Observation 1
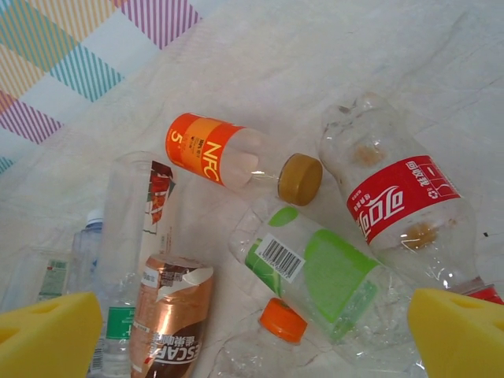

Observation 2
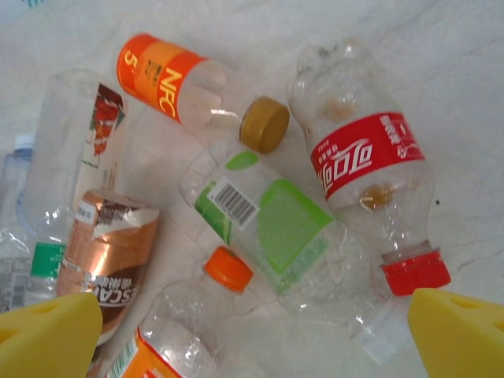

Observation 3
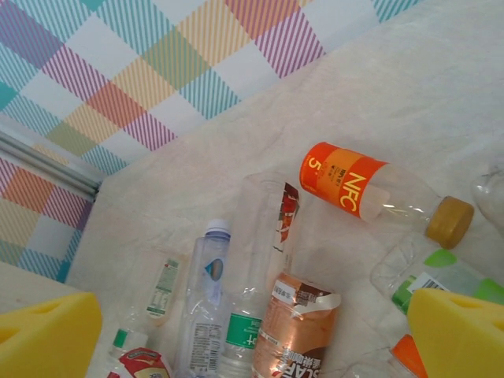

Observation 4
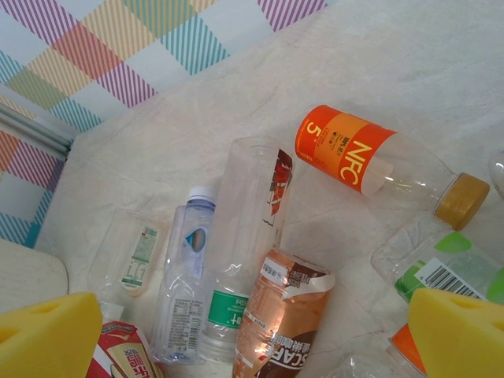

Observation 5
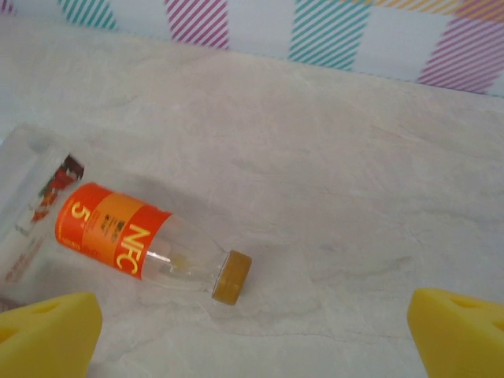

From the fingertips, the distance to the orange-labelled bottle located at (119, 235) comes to 16.4 cm.
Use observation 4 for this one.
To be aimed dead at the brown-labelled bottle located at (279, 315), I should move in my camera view down.
